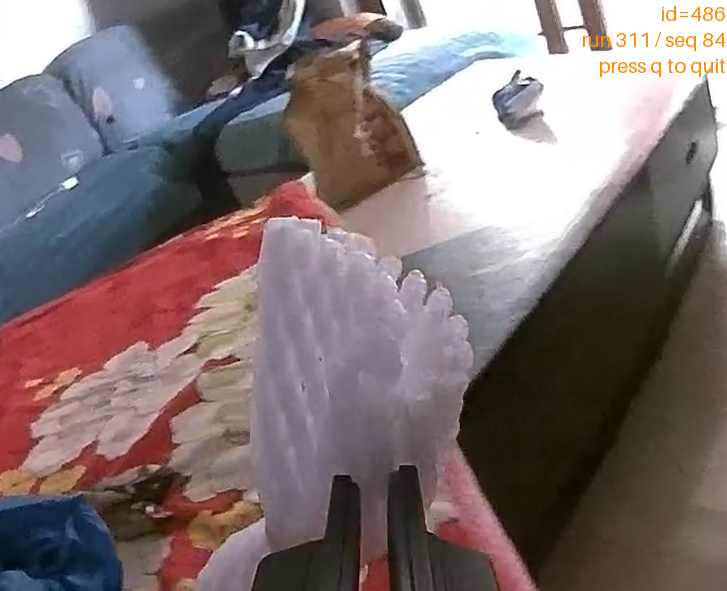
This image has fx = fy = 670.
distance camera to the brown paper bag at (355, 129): 41.8 inches.
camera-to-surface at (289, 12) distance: 98.7 inches.
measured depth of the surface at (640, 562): 31.7 inches.
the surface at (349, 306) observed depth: 4.7 inches.
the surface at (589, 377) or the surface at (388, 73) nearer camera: The surface at (589, 377).
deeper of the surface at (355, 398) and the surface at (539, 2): The surface at (539, 2).
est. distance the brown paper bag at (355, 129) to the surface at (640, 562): 30.9 inches.
